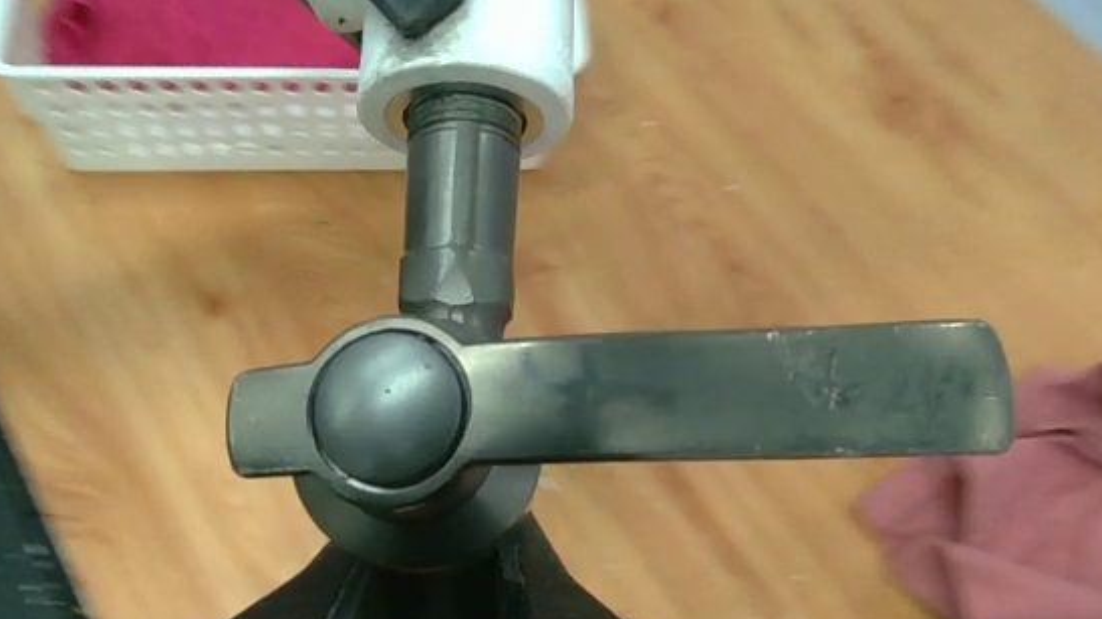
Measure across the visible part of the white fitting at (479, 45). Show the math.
Real size: about 3.5 cm
Edges: (361, 45), (573, 45)
Size in the image = 573 - 361 = 212 px
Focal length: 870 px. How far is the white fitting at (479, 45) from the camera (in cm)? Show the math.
Depth = focal length * real size / size in the image = 870 * 3.5 / 212 = 14.4 cm
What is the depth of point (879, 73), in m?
0.557
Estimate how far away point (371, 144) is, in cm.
47.0
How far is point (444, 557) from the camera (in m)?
0.114
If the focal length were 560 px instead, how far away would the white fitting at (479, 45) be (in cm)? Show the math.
Depth = focal length * real size / size in the image = 560 * 3.5 / 212 = 9.2 cm
